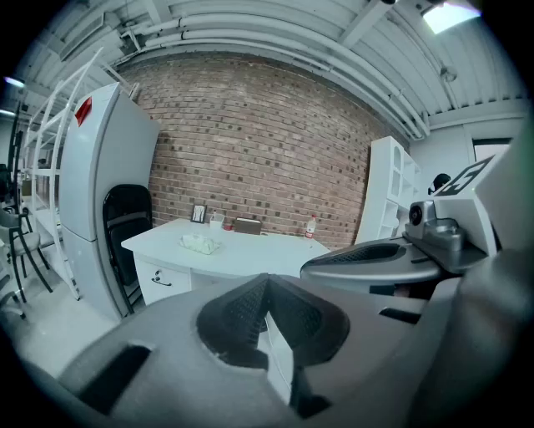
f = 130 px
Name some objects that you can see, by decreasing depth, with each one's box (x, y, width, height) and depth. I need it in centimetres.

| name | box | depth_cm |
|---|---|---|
| plastic bottle | [305, 215, 11, 24] | 97.5 |
| brown box | [234, 217, 28, 18] | 91.5 |

